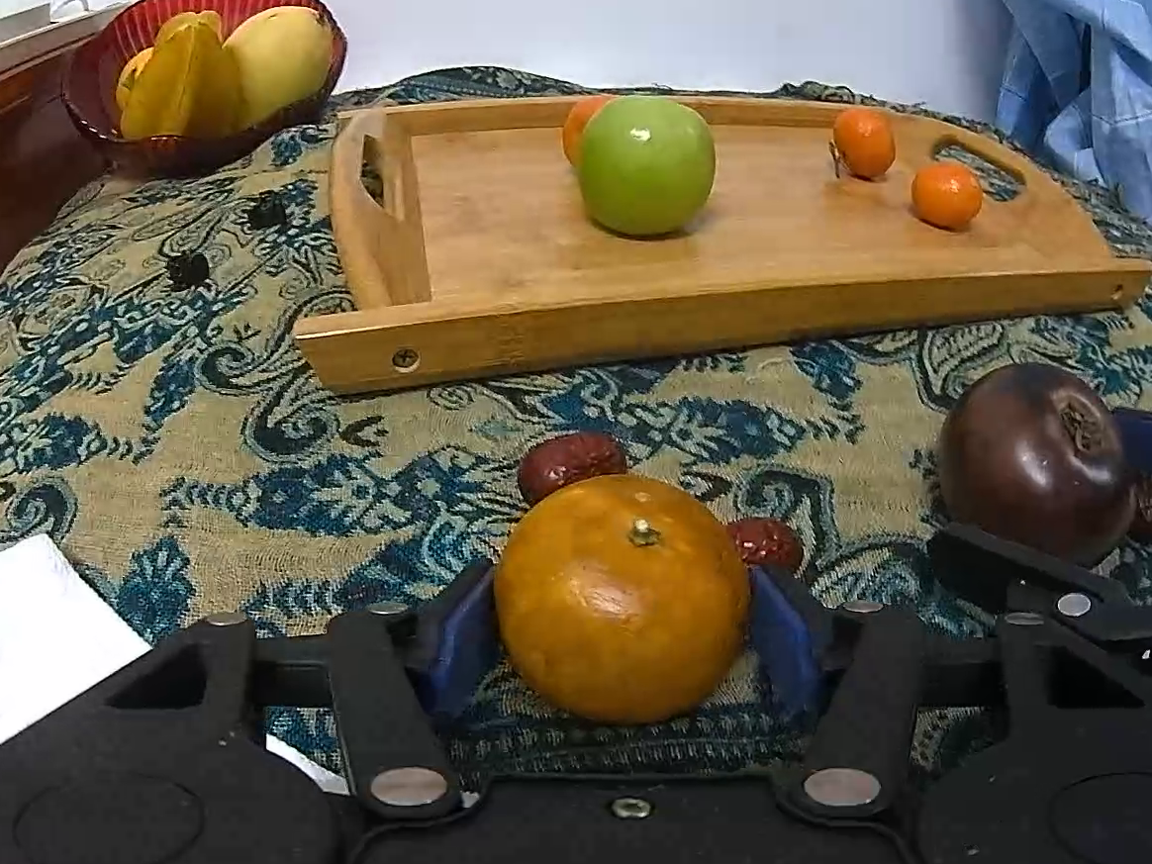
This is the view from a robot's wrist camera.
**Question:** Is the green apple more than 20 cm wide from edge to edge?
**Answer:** No.

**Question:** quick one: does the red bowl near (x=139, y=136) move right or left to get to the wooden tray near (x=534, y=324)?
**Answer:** Right.

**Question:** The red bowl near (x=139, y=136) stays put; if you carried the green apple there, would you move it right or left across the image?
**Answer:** Left.

